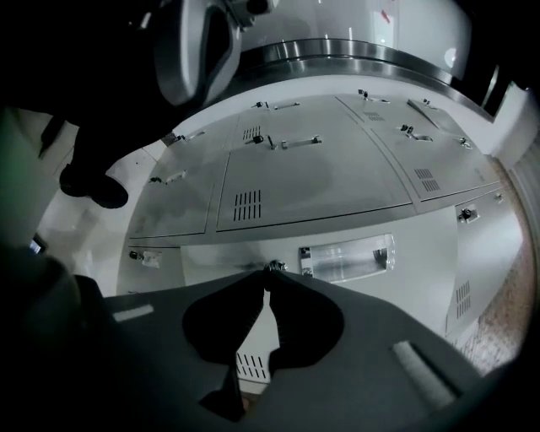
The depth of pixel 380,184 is 21.3cm.
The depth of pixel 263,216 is 24.5cm.
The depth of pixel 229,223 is 25.7cm.
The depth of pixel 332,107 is 37.4cm.
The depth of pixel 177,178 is 39.2cm.
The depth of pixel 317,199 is 23.3cm.
